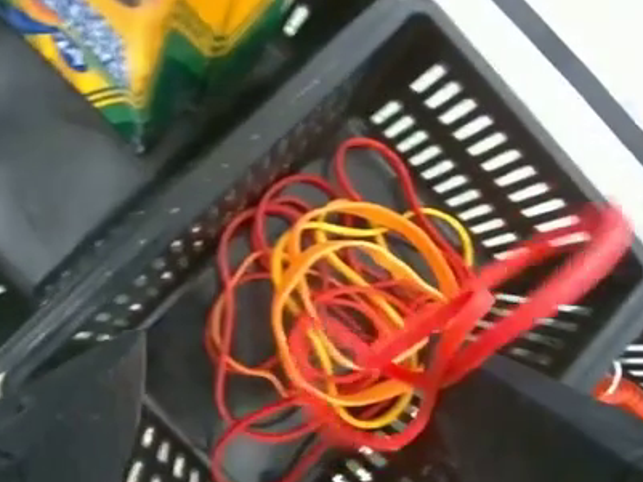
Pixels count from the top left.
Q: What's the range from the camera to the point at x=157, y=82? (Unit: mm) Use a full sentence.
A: The depth of the point at x=157, y=82 is 133 millimetres.
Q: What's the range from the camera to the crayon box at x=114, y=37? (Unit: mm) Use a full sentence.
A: The depth of the crayon box at x=114, y=37 is 120 millimetres.
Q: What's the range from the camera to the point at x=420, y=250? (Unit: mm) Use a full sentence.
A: The depth of the point at x=420, y=250 is 190 millimetres.
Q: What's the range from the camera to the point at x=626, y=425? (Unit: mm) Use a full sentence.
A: The depth of the point at x=626, y=425 is 72 millimetres.
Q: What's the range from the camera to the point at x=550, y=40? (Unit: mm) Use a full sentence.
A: The depth of the point at x=550, y=40 is 257 millimetres.
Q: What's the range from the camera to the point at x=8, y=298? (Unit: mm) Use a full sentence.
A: The depth of the point at x=8, y=298 is 145 millimetres.
